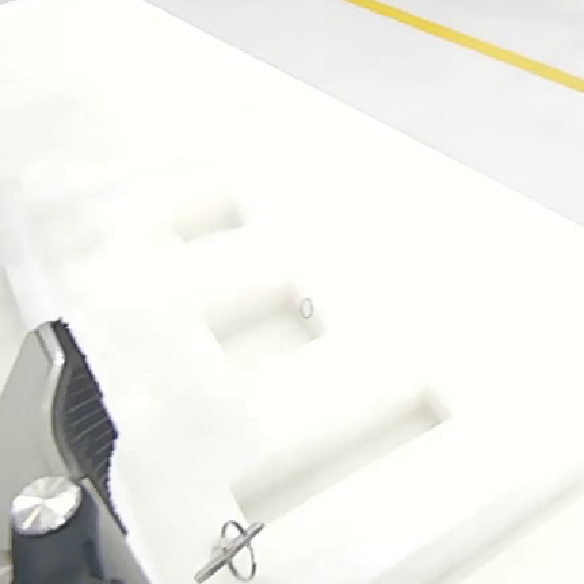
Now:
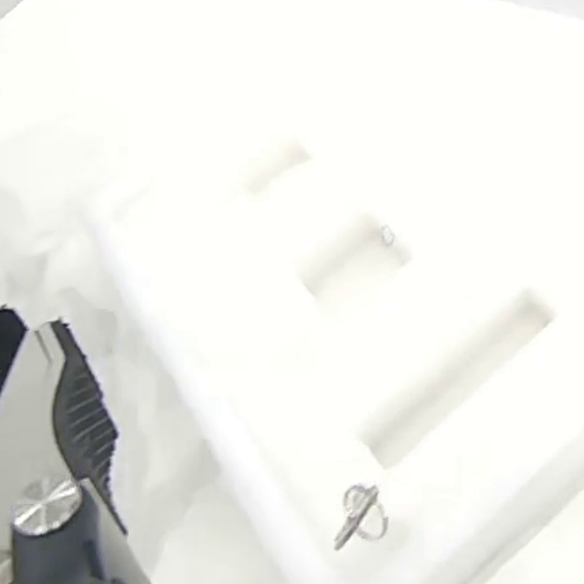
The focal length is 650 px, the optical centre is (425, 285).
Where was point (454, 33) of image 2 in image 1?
[402, 167]
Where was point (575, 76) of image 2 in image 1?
[499, 230]
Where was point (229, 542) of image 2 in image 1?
hidden
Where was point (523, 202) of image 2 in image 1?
[441, 313]
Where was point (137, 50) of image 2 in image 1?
[92, 90]
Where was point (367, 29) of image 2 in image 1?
[324, 140]
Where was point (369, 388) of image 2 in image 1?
[259, 441]
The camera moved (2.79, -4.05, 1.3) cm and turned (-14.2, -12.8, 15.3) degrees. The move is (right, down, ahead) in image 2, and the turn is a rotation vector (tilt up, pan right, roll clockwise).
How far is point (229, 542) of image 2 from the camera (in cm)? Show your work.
Same point in image 1: hidden, so can't triangulate
Depth by eye ≈ 30.1 cm
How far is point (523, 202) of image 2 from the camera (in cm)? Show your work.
Same point in image 1: (441, 313)
Lens distortion: small
Corrected for the turn = (441, 313) rotated by (14.2, 12.8, -15.3) degrees = (576, 124)
Parallax in y = 124 − 202 = -78 px
Pixels from centre = 124 − 285 = -161 px
Depth = (focal length × move down − pixels from centre × move ahead) ÷ parallax = (650 × (-4.05) − (-161) × 1.3) ÷ (-78) = (-2632.5 − (-209.3)) ÷ (-78) = -2423.2 ÷ (-78) = 31.1 cm
